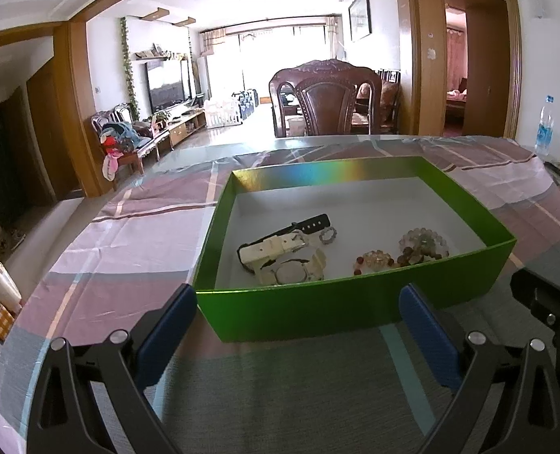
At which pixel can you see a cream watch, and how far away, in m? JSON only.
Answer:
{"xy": [266, 250], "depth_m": 0.212}

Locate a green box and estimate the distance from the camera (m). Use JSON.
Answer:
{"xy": [338, 310], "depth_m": 0.173}

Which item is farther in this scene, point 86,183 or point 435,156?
point 86,183

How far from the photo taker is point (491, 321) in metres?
0.164

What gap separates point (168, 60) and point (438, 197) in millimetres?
5060

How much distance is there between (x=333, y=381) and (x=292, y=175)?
0.823 feet

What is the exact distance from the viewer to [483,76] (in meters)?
1.795

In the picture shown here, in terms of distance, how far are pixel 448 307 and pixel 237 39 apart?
6145 millimetres

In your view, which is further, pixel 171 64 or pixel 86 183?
pixel 171 64

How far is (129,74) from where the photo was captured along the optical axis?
2705 millimetres

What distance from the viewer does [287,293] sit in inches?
6.21

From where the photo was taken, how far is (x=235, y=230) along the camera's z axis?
1.023 ft

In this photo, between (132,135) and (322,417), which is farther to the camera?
(132,135)

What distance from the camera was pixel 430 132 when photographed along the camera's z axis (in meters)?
1.877

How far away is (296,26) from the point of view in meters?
4.215

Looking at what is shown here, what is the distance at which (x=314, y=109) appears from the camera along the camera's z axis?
90.2 cm

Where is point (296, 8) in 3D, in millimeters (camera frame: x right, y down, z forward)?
(237, -4422, 3635)

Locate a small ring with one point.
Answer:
(328, 236)

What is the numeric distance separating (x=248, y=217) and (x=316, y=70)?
2.597 feet

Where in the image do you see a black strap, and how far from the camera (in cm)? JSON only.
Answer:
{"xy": [313, 223], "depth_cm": 29.7}

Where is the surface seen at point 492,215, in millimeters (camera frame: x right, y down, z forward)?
(207, -9, 180)
